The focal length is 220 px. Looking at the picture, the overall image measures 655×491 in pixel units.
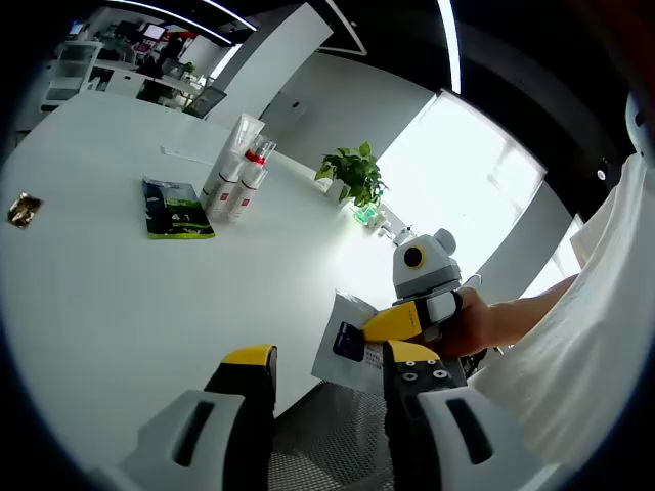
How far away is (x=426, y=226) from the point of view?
2.277 metres

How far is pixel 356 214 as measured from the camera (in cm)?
129.5

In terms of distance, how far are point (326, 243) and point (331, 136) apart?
255.8cm

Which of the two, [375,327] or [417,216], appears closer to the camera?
[375,327]

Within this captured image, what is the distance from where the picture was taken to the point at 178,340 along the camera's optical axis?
6.17 inches

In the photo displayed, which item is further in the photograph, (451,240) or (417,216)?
(417,216)

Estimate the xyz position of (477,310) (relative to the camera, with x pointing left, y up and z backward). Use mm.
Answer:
(-166, -74, -196)

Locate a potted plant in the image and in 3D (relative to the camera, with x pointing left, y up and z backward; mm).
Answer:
[353, 174], at (-117, 367, -1067)

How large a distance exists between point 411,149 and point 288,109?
79.38 inches

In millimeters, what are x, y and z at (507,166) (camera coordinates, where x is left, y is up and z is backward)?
(-2076, 936, -1777)

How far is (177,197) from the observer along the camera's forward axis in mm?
299

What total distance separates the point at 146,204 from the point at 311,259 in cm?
35.8

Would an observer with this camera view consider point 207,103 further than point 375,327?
Yes

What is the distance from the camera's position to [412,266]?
230 mm

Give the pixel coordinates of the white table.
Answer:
(123, 297)

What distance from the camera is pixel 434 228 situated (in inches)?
87.98

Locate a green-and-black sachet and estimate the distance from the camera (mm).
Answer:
[176,208], 280 mm

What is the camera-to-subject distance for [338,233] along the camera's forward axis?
0.787 meters

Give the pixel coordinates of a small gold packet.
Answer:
(23, 209)

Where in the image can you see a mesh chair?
(328, 435)

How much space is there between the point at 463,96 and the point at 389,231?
2.243 meters

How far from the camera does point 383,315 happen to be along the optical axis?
0.142m

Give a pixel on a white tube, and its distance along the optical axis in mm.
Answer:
(235, 153), 306 mm
